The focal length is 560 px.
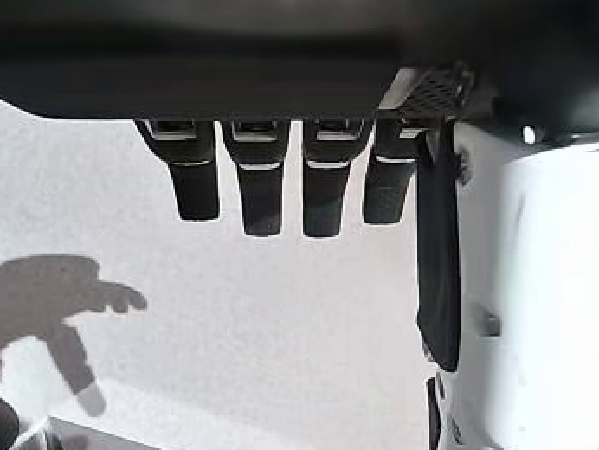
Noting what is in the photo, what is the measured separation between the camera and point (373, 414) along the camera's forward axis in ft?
2.452

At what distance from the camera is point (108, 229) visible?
613 millimetres

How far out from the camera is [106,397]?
22.32 inches

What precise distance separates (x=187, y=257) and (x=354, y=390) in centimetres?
29.0

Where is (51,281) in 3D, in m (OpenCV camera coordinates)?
(-0.254, 0.058, 0.566)

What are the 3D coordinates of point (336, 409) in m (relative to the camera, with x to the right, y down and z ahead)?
(0.048, 0.243, 0.718)

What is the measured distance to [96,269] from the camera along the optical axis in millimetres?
594

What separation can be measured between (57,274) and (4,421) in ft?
0.493

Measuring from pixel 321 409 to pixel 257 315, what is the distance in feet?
0.492

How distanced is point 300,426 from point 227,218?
27.6cm

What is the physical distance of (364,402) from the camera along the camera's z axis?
29.34 inches

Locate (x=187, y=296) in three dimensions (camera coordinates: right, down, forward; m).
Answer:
(-0.131, 0.085, 0.644)

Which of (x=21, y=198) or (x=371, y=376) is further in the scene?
(x=371, y=376)

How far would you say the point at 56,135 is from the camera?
608 mm

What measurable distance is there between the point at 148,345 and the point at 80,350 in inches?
2.78

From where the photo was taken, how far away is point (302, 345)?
2.343 feet

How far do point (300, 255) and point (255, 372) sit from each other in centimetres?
17.0

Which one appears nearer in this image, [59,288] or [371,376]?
[59,288]

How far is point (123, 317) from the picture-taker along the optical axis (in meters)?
0.598

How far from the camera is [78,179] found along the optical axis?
61.0 cm
